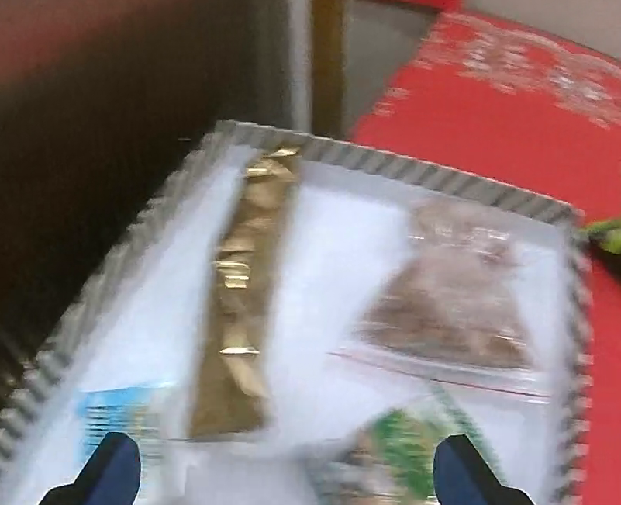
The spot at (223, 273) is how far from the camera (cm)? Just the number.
21.8
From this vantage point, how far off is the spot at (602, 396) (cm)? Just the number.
20.9
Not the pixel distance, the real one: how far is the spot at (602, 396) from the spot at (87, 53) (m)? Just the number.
0.432
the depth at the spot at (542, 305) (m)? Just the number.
0.241
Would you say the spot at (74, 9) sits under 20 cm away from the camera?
No.
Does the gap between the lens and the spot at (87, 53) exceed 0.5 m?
No.
